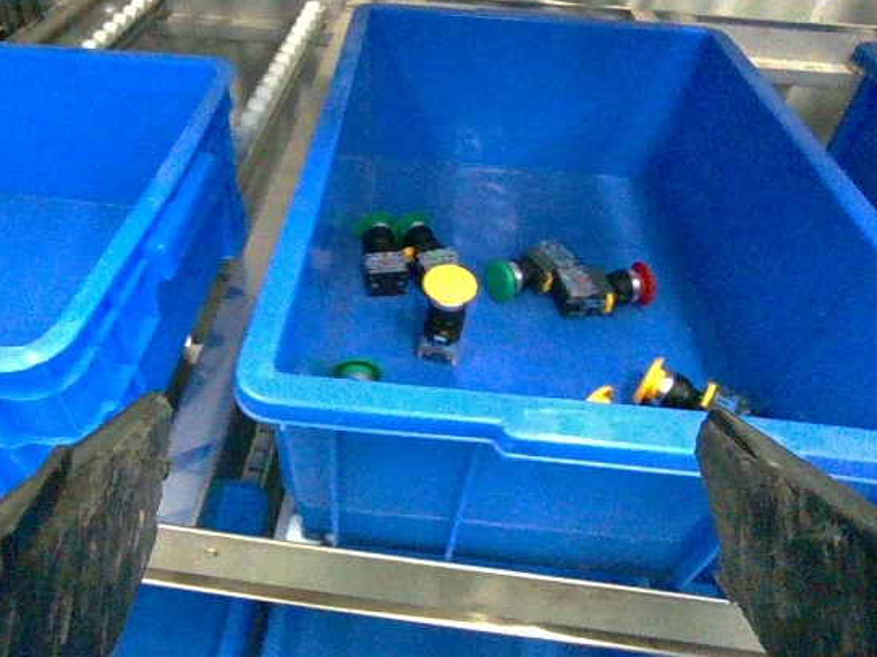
- required jaw opening for the yellow button @ <449, 285>: 38 mm
- farther from viewpoint the yellow button @ <449, 285> vs the deep blue box @ <50, 207>: the deep blue box
